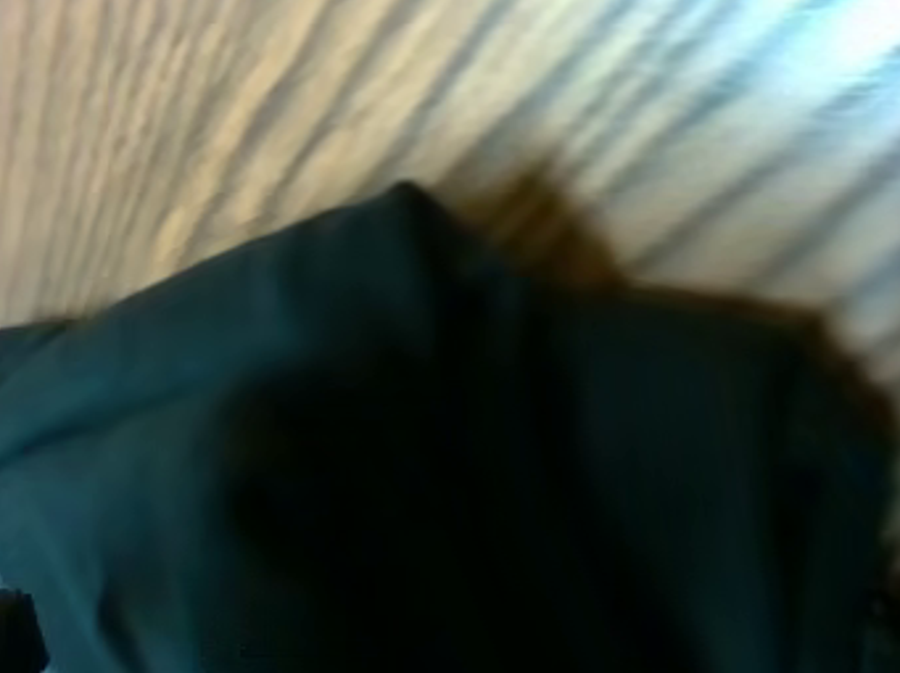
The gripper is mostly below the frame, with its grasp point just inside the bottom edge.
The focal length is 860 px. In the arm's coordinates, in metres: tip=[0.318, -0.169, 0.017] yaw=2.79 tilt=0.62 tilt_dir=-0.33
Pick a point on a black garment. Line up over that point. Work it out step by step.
Black garment: pixel (426, 513)
Where the gripper would land: (448, 629)
Error right in the picture ≈ -0.007 m
Error up in the picture ≈ 0.010 m
Picture right, in the arm's axes = (cos(yaw), sin(yaw)) = (cos(2.79), sin(2.79)) = (-0.939, 0.344)
Picture up, in the arm's axes = (-sin(yaw), cos(yaw)) = (-0.344, -0.939)
Move = error right * picture right + error up * picture up = -0.007 * (-0.939, 0.344) + 0.010 * (-0.344, -0.939) = (0.003, -0.012) m
Goal = tip + move = (0.318, -0.169) + (0.003, -0.012) = (0.321, -0.181) m
Distance to move = sqrt(0.003^2 + (-0.012)^2) = 0.012 m
Lined up already (within 0.02 m)? 0.012 < 0.02, so yes
